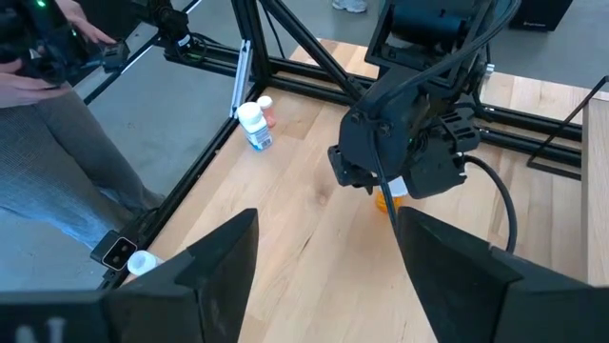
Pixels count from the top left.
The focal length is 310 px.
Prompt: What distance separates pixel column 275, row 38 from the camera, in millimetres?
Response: 730 millimetres

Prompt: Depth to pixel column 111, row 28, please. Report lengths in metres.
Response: 2.306 metres

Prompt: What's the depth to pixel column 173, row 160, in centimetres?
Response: 168.6 centimetres

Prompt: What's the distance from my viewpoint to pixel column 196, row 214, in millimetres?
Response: 517 millimetres

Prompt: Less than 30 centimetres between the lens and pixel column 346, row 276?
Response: No

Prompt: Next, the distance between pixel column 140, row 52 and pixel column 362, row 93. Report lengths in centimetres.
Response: 235.8 centimetres

